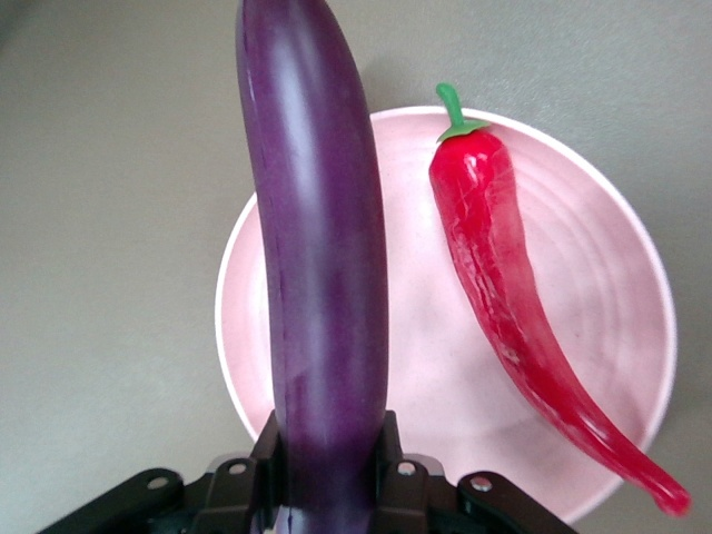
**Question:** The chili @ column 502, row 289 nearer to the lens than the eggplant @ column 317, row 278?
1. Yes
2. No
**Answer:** 2. No

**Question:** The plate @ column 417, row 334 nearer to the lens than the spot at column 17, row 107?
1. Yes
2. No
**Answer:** 1. Yes

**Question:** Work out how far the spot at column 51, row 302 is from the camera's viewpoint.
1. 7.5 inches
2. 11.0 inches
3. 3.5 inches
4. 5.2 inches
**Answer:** 2. 11.0 inches

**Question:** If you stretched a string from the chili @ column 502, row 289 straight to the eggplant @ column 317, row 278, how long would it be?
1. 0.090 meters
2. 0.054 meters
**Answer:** 1. 0.090 meters

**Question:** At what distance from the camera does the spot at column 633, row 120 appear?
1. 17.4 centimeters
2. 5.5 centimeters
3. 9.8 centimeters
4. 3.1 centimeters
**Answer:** 1. 17.4 centimeters

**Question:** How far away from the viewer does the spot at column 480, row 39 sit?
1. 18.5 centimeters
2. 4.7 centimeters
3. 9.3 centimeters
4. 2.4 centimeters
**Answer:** 1. 18.5 centimeters

